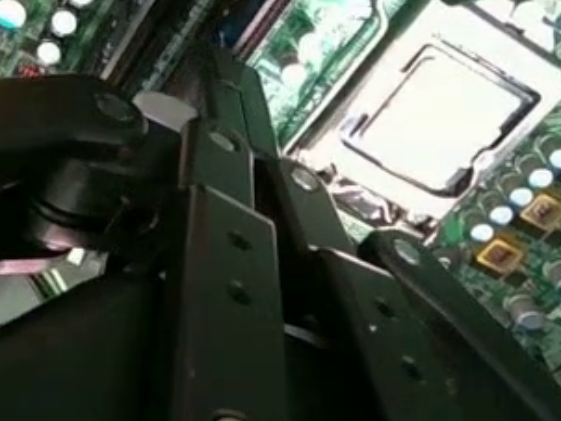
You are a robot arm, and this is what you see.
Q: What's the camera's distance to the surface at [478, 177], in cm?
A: 20.8 cm.
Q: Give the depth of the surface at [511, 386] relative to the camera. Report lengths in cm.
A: 10.6 cm.
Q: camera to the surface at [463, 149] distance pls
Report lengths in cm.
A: 20.2 cm.
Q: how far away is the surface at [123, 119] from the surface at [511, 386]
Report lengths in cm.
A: 6.5 cm.
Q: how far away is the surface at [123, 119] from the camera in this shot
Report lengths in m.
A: 0.110 m.
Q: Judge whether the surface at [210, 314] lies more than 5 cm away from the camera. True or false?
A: True.
